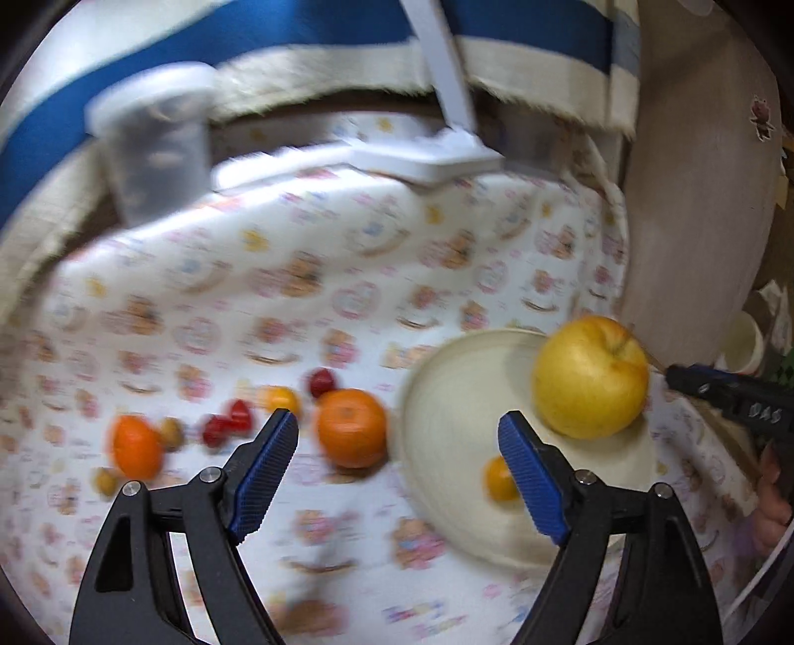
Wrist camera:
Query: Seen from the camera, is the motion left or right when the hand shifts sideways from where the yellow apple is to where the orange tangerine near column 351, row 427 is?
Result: Left
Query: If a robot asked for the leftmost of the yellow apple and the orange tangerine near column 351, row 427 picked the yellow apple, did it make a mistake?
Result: Yes
